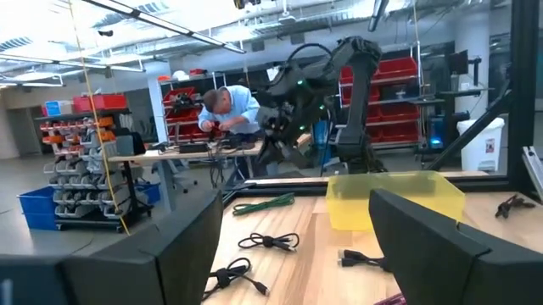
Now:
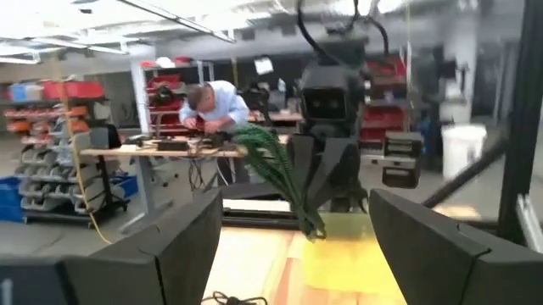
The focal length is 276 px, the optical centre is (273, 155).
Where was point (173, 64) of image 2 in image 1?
[188, 77]
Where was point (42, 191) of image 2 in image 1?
[74, 198]
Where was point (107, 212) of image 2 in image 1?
[133, 216]
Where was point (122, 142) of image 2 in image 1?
[146, 148]
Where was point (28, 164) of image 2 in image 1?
[61, 174]
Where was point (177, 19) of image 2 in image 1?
[191, 33]
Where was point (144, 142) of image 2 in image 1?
[166, 148]
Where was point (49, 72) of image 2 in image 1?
[75, 91]
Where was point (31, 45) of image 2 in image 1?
[57, 69]
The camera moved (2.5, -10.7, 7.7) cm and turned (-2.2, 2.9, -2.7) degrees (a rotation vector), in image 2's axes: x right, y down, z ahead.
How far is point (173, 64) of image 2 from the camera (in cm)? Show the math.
Match in image 1: (188, 77)
Lens distortion: small
Corrected for the turn = (188, 77) rotated by (2.2, -2.9, 2.7) degrees = (175, 60)
Shift in y = 60 - 64 = -4 px, too small to triangulate
Depth: about 489.1 cm
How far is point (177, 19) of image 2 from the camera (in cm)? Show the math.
Match in image 1: (191, 33)
Lens distortion: small
Corrected for the turn = (191, 33) rotated by (2.2, -2.9, 2.7) degrees = (180, 14)
Shift in y = 14 - 19 = -5 px, too small to triangulate
Depth: about 470.4 cm
